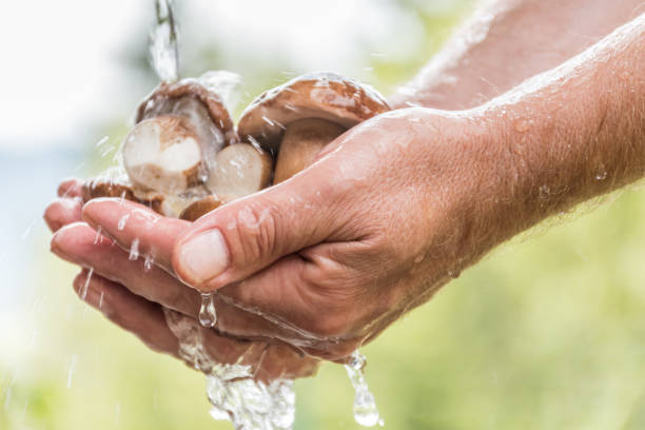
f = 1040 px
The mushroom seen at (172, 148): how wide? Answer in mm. 38 millimeters
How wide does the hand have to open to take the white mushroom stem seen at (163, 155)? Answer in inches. 1.3 inches
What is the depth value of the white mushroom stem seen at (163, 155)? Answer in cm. 42.9 centimeters
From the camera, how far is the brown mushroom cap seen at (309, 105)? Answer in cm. 40.5 centimeters
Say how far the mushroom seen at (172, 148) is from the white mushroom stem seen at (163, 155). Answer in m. 0.005 meters
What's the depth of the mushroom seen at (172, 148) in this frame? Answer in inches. 16.9 inches
